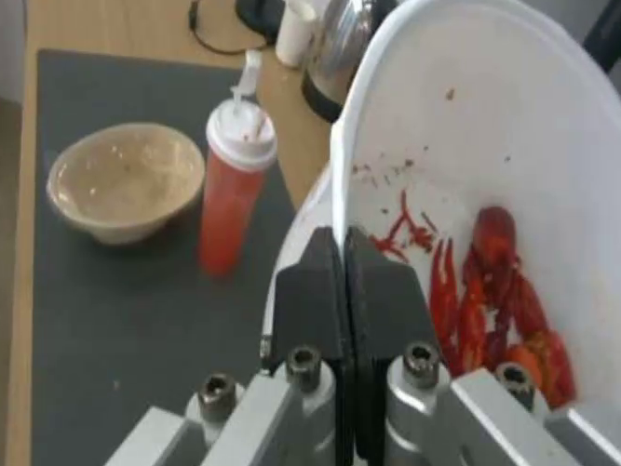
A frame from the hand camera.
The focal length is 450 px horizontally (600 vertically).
Operator: How far away from the viewer does the spot at pixel [392, 67] sit, in cm? Roughly is fine. Answer in JSON.
Robot: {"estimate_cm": 18}
Operator: At what distance from the camera does the spot at pixel [363, 201] appear, in cm? Roughly is fine. Answer in JSON.
Robot: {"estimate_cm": 20}
Operator: For the spot at pixel [241, 156] and the spot at pixel [6, 217], which is farther from the camera? Answer in JSON.
Robot: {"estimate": "spot at pixel [6, 217]"}
Operator: which is deeper the spot at pixel [270, 240] or the spot at pixel [370, 77]
Answer in JSON.
Robot: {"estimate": "spot at pixel [270, 240]"}
